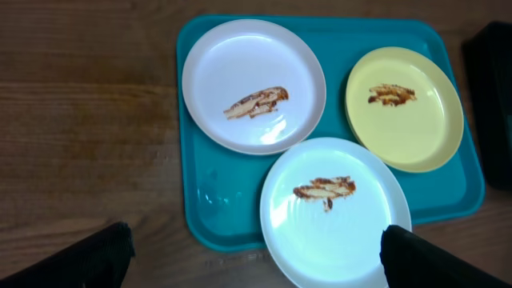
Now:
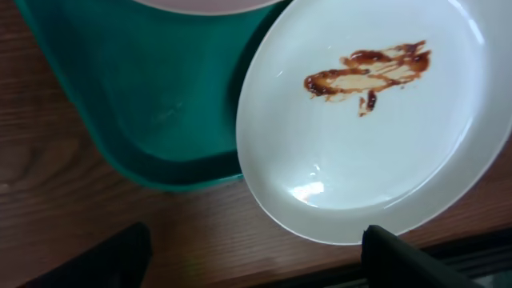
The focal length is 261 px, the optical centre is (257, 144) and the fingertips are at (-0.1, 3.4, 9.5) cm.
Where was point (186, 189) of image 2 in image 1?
[225, 250]
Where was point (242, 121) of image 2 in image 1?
[261, 206]
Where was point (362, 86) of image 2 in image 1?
[323, 194]
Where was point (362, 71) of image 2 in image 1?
[321, 187]
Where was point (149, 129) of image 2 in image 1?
[211, 213]
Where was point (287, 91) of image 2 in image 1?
[285, 194]
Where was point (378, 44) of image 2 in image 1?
[326, 175]
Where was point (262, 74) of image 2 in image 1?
[273, 183]
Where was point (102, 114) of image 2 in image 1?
[193, 198]
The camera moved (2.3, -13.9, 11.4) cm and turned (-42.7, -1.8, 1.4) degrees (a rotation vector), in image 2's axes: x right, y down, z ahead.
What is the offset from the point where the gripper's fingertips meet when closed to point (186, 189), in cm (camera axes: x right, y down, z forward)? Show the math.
Same point in image 1: (225, 250)
Lens distortion: small
Without the rotation = (225, 250) rotated by (42.7, 1.8, -1.4) degrees = (234, 47)
Parallax in y = 47 − 189 = -142 px
Pixels from centre = 47 − 144 = -97 px
Depth = (focal length × move down − pixels from centre × move ahead) / parallax = (261 × (-13.9) − (-97) × 11.4) / (-142) = (-3627.9 − (-1105.8)) / (-142) = -2522.1 / (-142) = 17.8 cm
Right of the camera = (x − centre x) × depth / focal length = (186 − 257) × 17.8 / 261 = -4.8 cm
Down from the camera = (y − centre y) × depth / focal length = (189 − 144) × 17.8 / 261 = 3.1 cm
Offset = (right, down, depth) − fingertips = (-4.8, 3.1, 17.8) − (-0.1, 3.4, 9.5) = (-4.7, -0.3, 8.3) cm
If I closed now, would that point be between the fingertips? no
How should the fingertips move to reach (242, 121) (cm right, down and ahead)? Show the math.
Same point in image 1: (261, 206)
Lens distortion: small
Without the rotation = (261, 206) rotated by (42.7, 1.8, -1.4) degrees = (270, -3)
Parallax in y = -3 − 121 = -124 px
Pixels from centre = -3 − 144 = -147 px
Depth = (focal length × move down − pixels from centre × move ahead) / parallax = (261 × (-13.9) − (-147) × 11.4) / (-124) = (-3627.9 − (-1675.8)) / (-124) = -1952.1 / (-124) = 15.7 cm
Right of the camera = (x − centre x) × depth / focal length = (242 − 257) × 15.7 / 261 = -0.9 cm
Down from the camera = (y − centre y) × depth / focal length = (121 − 144) × 15.7 / 261 = -1.4 cm
Offset = (right, down, depth) − fingertips = (-0.9, -1.4, 15.7) − (-0.1, 3.4, 9.5) = (-0.8, -4.8, 6.2) cm
If I closed now, would that point be between the fingertips? no
